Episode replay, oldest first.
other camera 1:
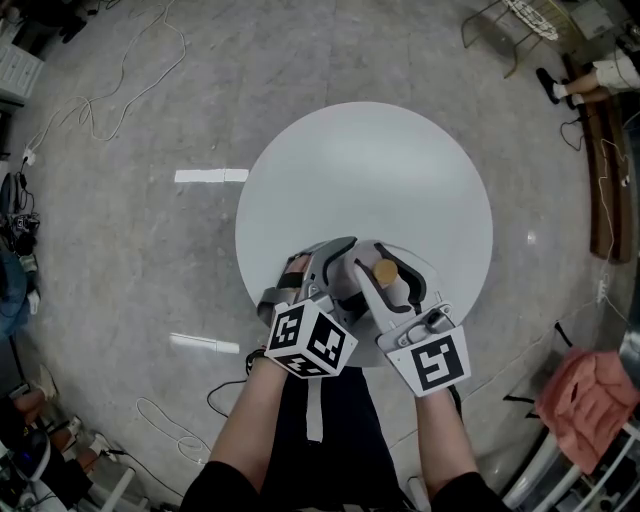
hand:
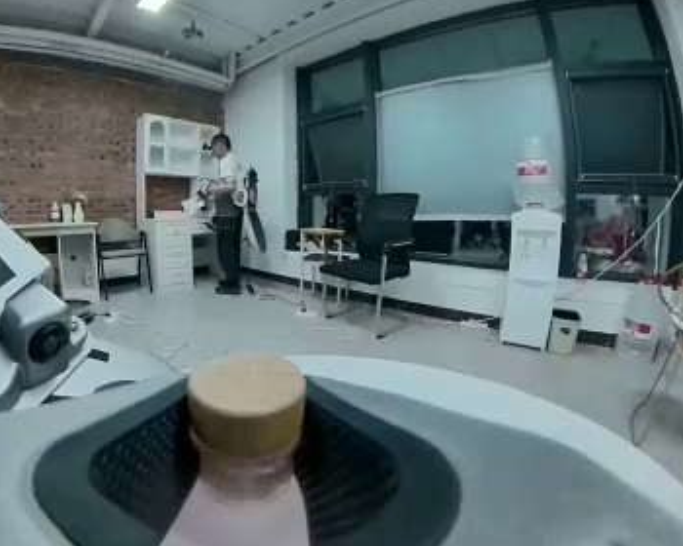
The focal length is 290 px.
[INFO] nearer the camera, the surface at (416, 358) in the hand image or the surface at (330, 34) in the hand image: the surface at (416, 358) in the hand image
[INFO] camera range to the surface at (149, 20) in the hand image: 184 centimetres
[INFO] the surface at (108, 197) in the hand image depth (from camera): 233 centimetres
